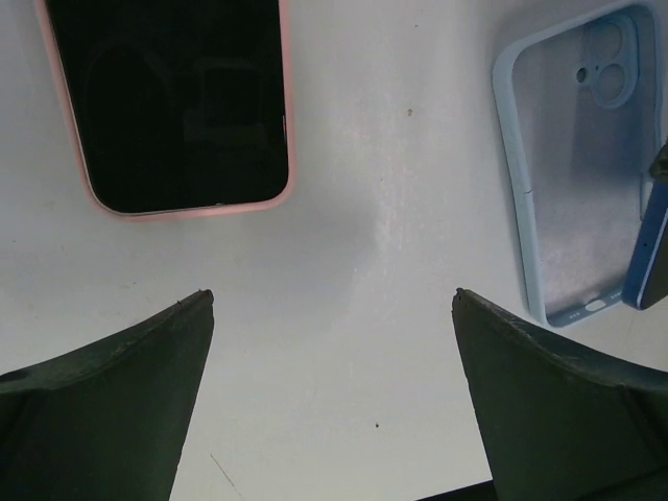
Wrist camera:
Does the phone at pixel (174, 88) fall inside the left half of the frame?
yes
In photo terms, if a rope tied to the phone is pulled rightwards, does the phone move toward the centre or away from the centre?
toward the centre
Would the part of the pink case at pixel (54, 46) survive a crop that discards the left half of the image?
no
